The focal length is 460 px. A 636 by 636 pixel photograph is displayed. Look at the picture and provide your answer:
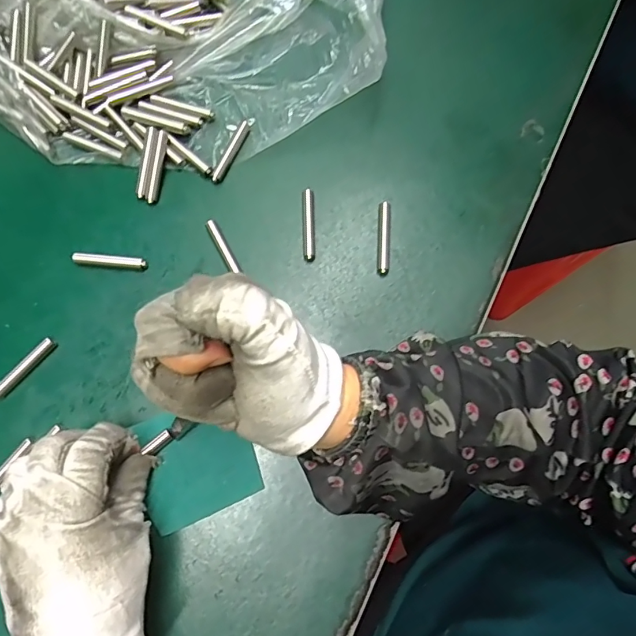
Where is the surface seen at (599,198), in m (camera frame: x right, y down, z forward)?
(0.307, -0.130, 0.502)

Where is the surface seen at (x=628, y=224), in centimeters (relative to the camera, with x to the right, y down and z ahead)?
(35.9, -10.8, 53.4)

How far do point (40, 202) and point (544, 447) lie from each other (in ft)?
1.16

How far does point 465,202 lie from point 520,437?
164 millimetres

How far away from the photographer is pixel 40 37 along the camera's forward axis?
13.13 inches

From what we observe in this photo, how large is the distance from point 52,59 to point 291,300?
0.25 metres

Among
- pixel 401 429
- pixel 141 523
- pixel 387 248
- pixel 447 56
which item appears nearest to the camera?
pixel 401 429

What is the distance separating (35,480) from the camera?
0.760 feet

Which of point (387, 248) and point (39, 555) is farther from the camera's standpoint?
point (387, 248)

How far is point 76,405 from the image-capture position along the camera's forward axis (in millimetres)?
293

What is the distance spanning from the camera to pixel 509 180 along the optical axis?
12.43 inches

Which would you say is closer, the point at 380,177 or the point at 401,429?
the point at 401,429

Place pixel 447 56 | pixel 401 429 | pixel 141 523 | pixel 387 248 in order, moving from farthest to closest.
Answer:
pixel 447 56
pixel 387 248
pixel 141 523
pixel 401 429

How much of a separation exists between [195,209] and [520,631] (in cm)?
29.8

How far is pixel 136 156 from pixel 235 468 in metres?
0.23

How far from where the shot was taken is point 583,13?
346 millimetres

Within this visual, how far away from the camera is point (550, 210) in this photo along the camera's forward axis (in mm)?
536

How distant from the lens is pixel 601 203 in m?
0.50

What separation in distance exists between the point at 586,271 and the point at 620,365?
100.8 cm

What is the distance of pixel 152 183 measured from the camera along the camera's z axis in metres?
0.31

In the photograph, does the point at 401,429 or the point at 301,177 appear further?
the point at 301,177

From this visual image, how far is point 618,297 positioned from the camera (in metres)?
1.14

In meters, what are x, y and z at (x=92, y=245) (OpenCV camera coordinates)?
(-0.155, -0.050, 0.316)
